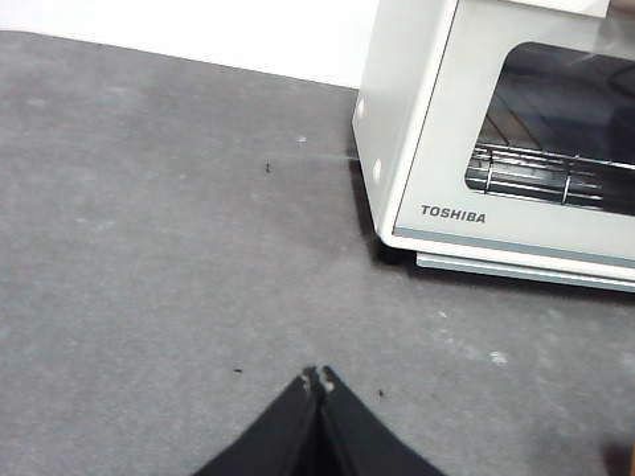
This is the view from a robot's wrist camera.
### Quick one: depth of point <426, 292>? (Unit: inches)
15.2 inches

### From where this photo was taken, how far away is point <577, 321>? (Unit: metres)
0.389 metres

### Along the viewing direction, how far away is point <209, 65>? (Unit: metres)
0.721 metres

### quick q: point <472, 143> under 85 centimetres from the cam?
yes

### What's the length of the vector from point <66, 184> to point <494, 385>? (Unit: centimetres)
31.2 centimetres

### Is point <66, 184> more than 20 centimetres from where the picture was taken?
yes

